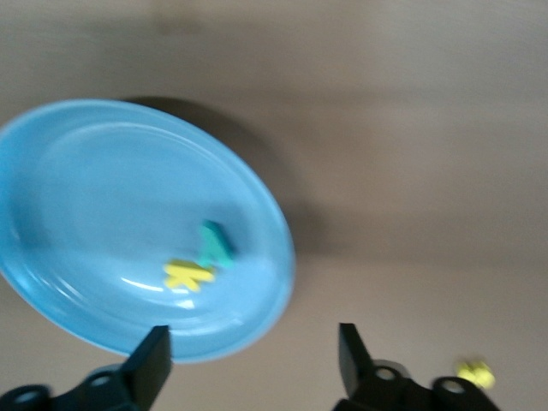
- sensor-to-blue plate @ [103, 197] distance: 8.4 inches
- the spot at [93, 172] to the blue plate @ [103, 197] dist: 0.7 inches
- range delta the spot at [193, 337] minus the spot at [21, 163]: 2.6 inches
- the spot at [54, 212] depth value: 8.6 inches
- the spot at [417, 393] depth estimate: 4.1 inches
